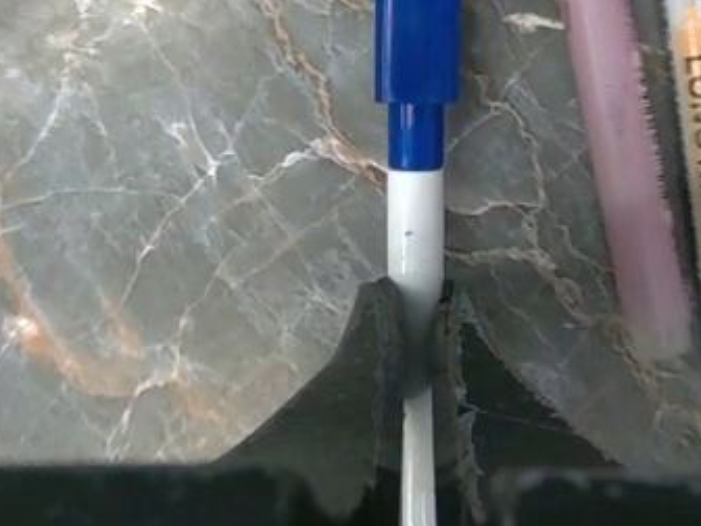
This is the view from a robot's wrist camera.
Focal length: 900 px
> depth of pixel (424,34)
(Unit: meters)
0.132 m or so.
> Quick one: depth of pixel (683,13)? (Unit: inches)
Estimated at 5.4 in.
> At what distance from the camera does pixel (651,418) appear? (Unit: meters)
0.163 m from the camera.
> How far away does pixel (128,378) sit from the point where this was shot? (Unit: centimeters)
It's roughly 17.2 cm from the lens.
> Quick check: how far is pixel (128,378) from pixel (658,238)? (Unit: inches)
Approximately 3.9 in.
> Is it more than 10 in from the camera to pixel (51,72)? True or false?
false
